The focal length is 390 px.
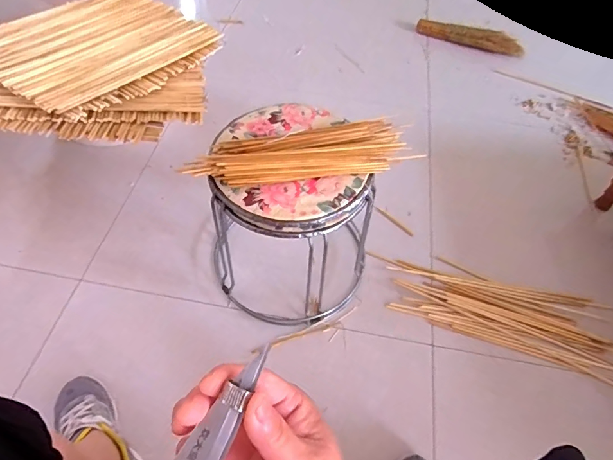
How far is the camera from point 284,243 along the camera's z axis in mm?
908

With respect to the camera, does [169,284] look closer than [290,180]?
No

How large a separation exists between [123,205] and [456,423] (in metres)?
0.914

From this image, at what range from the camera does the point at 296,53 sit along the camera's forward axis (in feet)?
4.679

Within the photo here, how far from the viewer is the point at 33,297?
847 mm

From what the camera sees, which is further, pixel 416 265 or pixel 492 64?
pixel 492 64

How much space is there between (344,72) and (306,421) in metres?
1.297

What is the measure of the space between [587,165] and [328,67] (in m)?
0.870

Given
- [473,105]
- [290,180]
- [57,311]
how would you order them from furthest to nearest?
[473,105] > [57,311] > [290,180]

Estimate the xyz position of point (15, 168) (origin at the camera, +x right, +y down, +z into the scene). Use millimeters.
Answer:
(-1190, -254, 1591)

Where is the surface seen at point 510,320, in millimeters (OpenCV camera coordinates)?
(455, 201, 868)

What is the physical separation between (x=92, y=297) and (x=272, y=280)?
0.398 metres

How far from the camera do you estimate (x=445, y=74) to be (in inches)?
54.86

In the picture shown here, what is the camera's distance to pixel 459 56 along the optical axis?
1.461 m

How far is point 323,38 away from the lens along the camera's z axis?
4.692ft

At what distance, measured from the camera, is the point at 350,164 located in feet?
2.088

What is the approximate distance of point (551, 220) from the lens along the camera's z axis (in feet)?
3.627

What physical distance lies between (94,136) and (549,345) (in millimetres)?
1098

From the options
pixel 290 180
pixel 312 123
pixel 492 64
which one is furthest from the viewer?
pixel 492 64

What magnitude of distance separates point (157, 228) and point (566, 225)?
1.114 m

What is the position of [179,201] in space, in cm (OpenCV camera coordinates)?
(-33.9, -7.6, 103.8)

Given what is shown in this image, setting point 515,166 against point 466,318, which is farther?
point 515,166

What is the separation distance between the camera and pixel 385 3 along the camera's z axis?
1642mm
